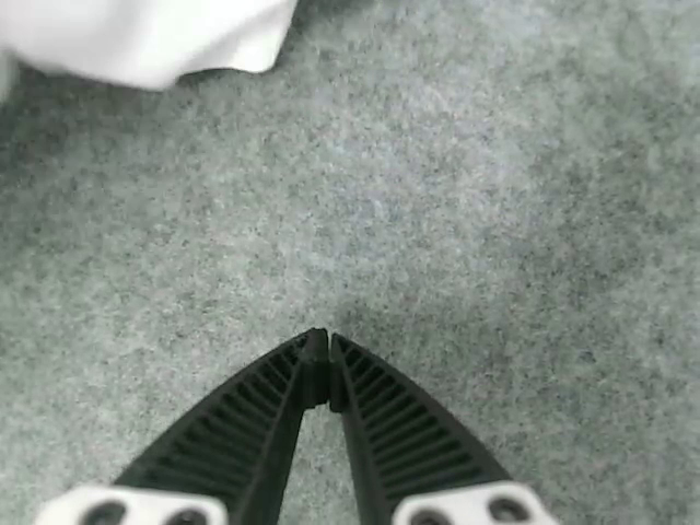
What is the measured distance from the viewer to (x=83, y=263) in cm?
14.0

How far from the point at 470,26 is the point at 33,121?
5.15 inches

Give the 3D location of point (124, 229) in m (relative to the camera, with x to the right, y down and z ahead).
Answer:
(-0.067, -0.010, 0.141)

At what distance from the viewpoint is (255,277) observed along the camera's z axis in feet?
0.456

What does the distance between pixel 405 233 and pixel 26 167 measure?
0.111 meters

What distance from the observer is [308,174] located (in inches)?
5.57

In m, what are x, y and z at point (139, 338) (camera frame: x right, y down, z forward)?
(-0.062, 0.021, 0.137)

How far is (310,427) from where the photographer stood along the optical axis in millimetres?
134

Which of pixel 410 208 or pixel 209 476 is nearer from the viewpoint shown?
pixel 209 476

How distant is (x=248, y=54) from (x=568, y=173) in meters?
0.096

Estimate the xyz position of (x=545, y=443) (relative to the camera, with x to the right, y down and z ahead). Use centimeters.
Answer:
(4.9, 4.8, 13.3)

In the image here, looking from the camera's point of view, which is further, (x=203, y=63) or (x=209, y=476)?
(x=203, y=63)

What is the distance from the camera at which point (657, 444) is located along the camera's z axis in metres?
0.133

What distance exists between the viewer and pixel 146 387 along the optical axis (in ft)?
0.447

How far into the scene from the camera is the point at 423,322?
0.137 meters

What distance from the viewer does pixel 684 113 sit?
5.57 inches

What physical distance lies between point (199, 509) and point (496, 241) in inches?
3.94

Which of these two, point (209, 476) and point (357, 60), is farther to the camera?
point (357, 60)

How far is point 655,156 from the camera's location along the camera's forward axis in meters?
0.140

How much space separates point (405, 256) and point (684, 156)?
8.4 centimetres
